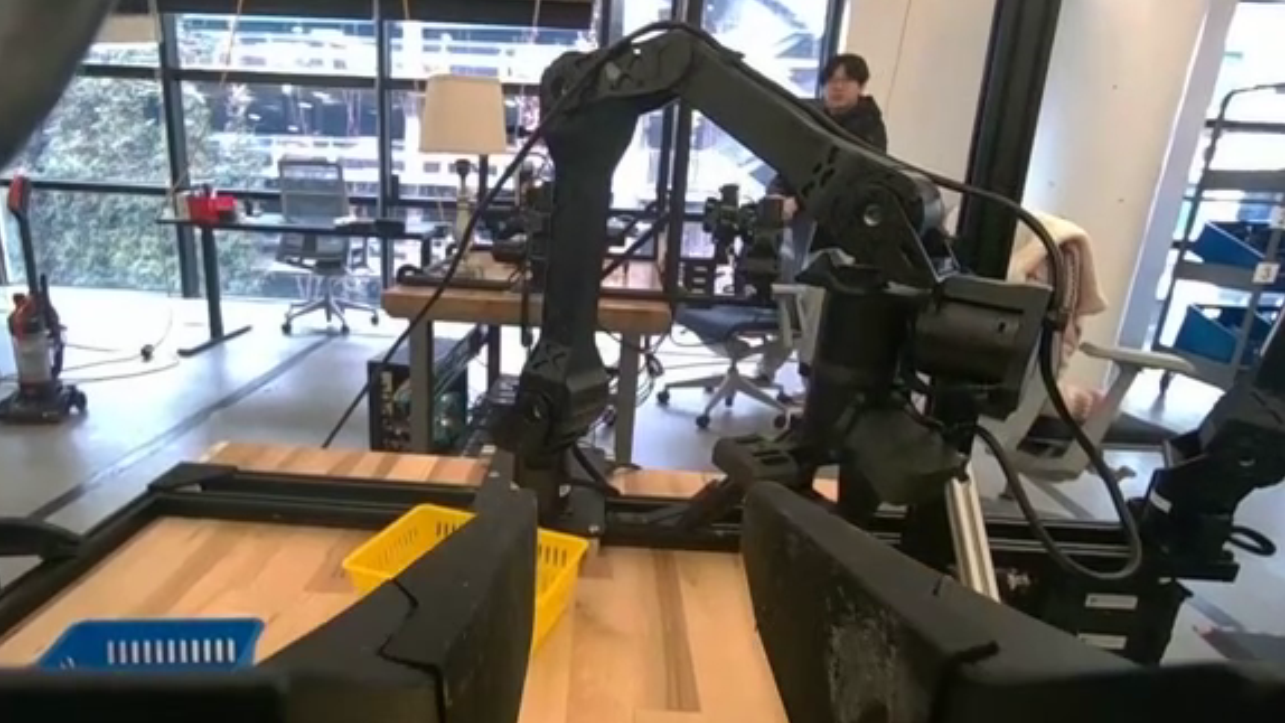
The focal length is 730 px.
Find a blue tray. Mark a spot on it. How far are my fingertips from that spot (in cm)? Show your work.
Where the fingertips would meet: at (649, 514), depth ≈ 11.0 cm
Blue tray: at (153, 645), depth ≈ 43.2 cm
Forward = object depth − fingertip depth = 43.2 − 11.0 = 32.2 cm
Right of the fingertips ≈ -26.8 cm
Down from the fingertips ≈ 13.6 cm
Straight-line distance = √(forward² + right² + down²) = √(32.2² + (-26.8)² + 13.6²) = 44.0 cm
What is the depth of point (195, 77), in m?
4.45
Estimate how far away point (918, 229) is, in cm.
43.8
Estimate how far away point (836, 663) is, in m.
0.08
